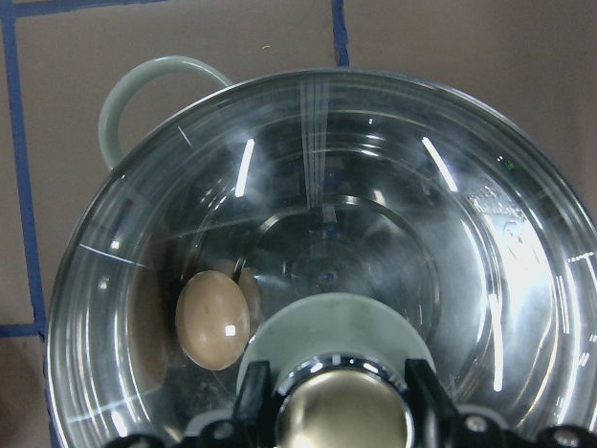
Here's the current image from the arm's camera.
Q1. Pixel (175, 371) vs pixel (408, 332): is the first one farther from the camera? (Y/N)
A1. Y

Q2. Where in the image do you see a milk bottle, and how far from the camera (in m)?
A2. I can't see the milk bottle here.

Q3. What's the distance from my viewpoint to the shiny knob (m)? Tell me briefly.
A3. Looks like 0.125m.

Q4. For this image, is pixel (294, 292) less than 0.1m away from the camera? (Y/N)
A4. N

